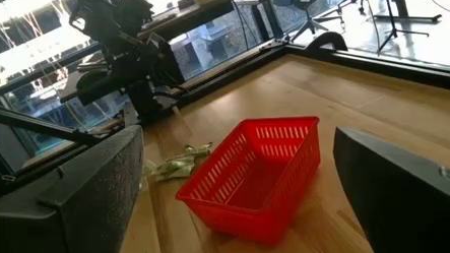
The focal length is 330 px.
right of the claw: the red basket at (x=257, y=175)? yes
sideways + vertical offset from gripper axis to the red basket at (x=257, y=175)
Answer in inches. 1.8 inches to the right and 7.8 inches down
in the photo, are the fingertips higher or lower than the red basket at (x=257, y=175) higher
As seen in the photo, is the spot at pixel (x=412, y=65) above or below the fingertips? above
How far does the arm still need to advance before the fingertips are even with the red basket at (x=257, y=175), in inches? 9.8 inches
